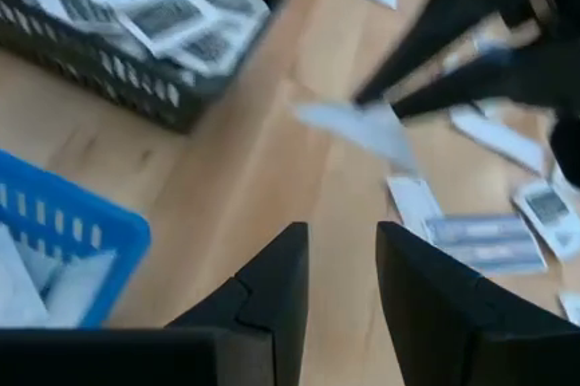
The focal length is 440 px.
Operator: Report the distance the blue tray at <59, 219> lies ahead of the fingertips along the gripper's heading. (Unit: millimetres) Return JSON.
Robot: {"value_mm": 44}
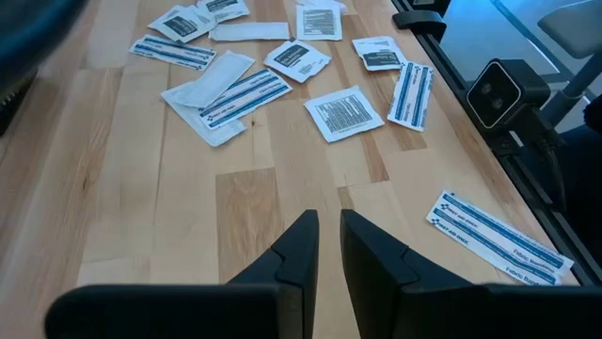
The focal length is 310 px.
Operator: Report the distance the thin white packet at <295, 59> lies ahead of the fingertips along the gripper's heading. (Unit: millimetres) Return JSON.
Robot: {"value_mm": 240}
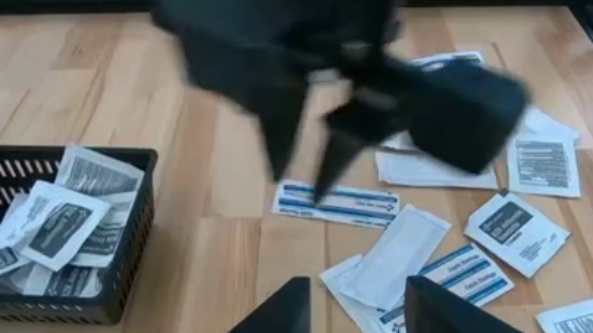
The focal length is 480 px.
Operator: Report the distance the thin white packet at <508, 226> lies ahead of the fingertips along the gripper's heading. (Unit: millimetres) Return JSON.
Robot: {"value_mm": 209}
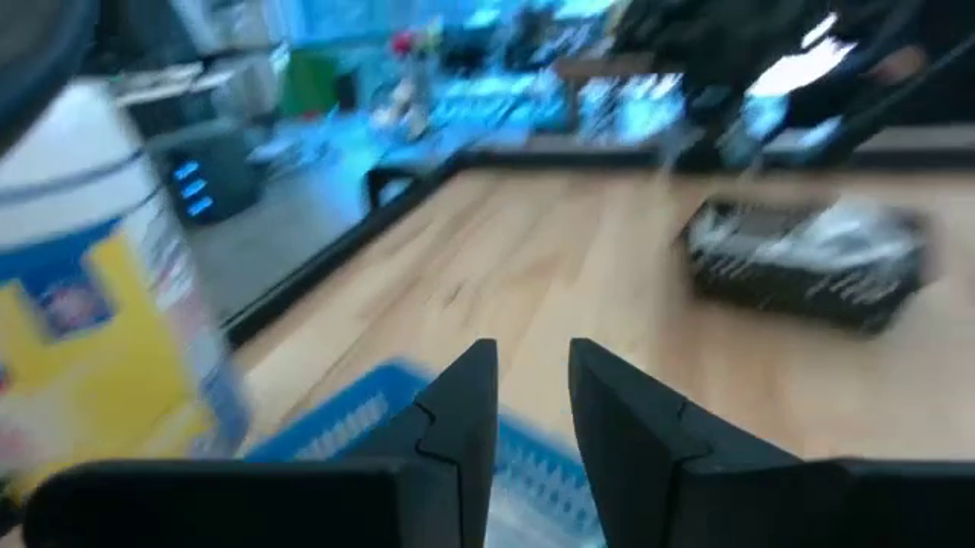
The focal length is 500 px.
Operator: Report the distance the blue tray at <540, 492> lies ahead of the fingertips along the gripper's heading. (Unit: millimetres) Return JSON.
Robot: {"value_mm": 78}
